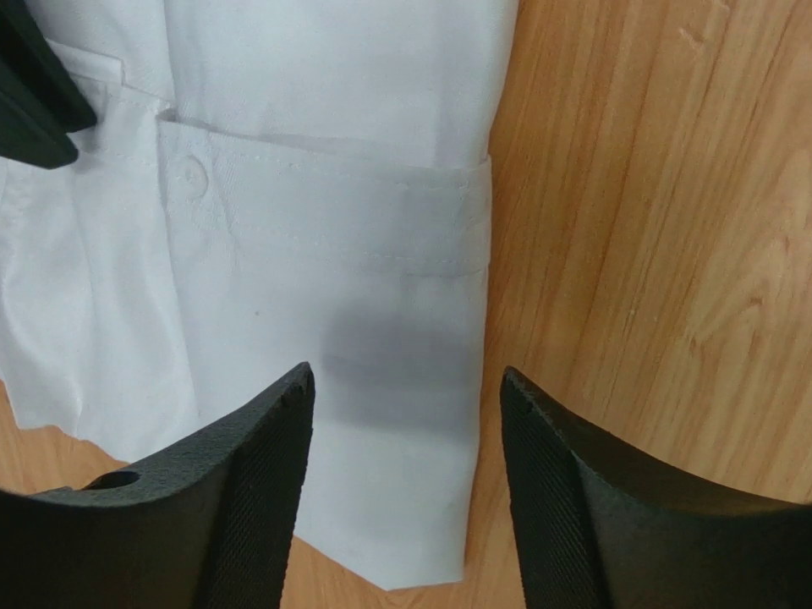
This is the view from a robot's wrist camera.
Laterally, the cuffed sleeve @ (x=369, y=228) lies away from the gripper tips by 1.0 centimeters to the left.
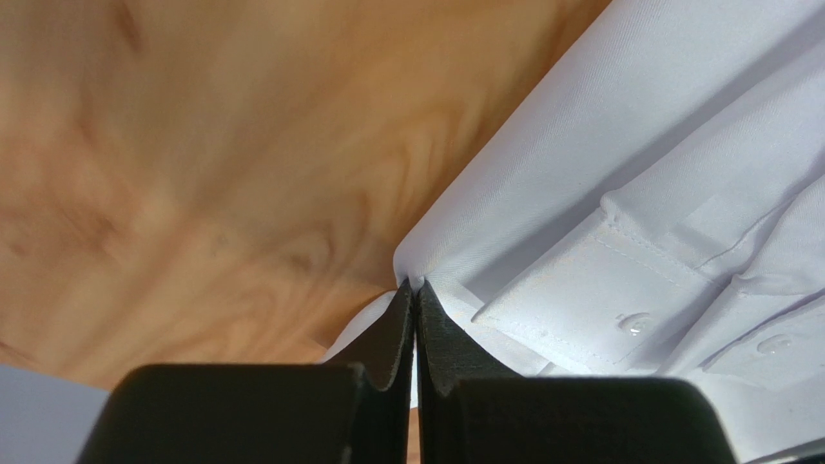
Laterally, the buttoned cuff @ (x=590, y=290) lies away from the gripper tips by 6.0 centimeters to the right.
